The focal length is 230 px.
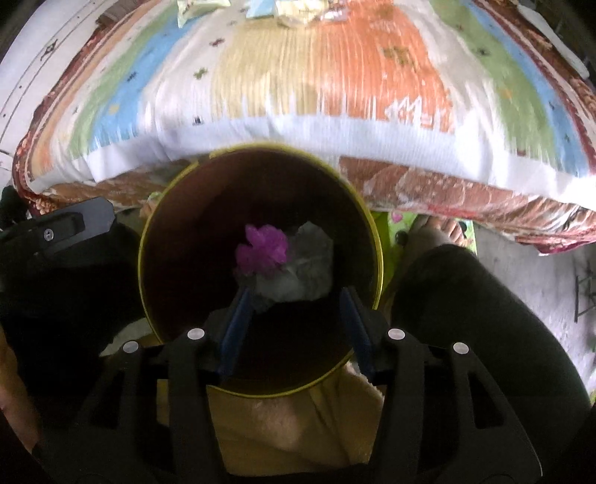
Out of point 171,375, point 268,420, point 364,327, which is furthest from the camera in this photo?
point 268,420

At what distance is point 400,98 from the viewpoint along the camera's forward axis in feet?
0.502

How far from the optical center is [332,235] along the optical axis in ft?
1.144

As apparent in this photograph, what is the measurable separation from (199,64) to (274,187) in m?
0.179

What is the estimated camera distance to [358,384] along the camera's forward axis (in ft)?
0.822

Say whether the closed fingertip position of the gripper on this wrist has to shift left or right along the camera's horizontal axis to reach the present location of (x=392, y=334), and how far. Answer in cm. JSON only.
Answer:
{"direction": "right", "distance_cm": 3.4}

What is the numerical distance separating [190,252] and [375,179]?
252mm

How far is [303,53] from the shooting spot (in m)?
0.160

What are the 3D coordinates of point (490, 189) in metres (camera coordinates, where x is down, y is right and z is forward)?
(-0.049, 0.209, 0.177)

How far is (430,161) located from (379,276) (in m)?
0.117

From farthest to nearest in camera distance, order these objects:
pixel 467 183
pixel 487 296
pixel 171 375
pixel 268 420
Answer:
pixel 268 420
pixel 467 183
pixel 487 296
pixel 171 375

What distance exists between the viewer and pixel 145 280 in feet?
0.686

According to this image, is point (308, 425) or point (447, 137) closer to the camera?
point (447, 137)

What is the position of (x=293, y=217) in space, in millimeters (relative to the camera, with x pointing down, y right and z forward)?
(-29, -4, 368)

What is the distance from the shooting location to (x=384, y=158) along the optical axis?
0.192 meters

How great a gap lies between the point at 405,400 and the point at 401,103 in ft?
0.655

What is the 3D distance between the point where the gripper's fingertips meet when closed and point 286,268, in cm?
25.7

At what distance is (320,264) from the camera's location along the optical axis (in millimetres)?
359

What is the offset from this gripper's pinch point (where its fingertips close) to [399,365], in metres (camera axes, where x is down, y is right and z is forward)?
(0.004, 0.031, -0.072)

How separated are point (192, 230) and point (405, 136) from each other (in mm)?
271

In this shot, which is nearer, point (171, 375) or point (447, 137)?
point (171, 375)

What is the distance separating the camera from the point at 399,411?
0.041 meters

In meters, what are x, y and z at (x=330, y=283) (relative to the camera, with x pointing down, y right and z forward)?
(0.080, 0.058, 0.368)

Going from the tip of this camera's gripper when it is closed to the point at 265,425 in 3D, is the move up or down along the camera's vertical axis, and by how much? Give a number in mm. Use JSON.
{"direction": "down", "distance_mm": 190}

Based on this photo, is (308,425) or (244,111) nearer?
(244,111)

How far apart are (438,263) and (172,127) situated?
33.2 centimetres

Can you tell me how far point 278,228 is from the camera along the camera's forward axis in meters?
0.384
